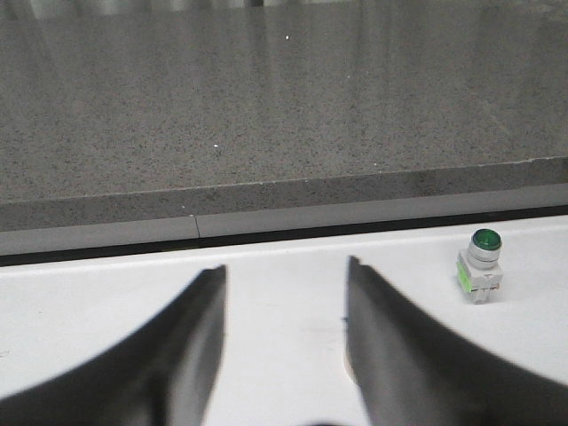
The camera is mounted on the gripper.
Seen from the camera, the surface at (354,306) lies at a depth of 10.9 cm.
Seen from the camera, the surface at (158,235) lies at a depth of 51.7 cm.
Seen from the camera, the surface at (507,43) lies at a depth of 74.3 cm.
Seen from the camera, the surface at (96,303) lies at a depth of 46.8 cm.
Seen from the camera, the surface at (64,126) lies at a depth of 57.5 cm.
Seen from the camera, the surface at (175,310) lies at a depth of 8.9 cm.
